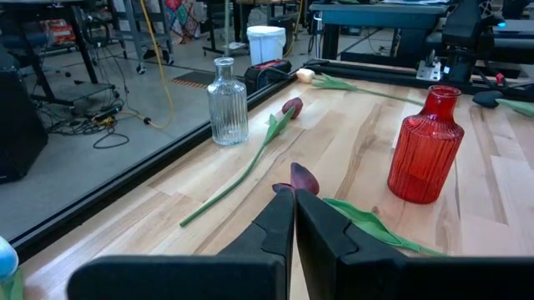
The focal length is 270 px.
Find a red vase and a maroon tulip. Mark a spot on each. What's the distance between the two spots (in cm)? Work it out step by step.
Red vase: pixel (430, 134), depth ≈ 27.5 cm
Maroon tulip: pixel (295, 103), depth ≈ 50.2 cm
Offset in the image plane ≈ 13.7 cm
Depth offset = 50.2 - 27.5 = 22.7 cm
Straight-line distance = √(offset in the image plane² + depth offset²) = √(13.7² + 22.7²) = 26.5 cm
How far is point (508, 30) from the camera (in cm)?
91.5
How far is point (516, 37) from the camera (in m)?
0.843
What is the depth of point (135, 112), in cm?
271.9
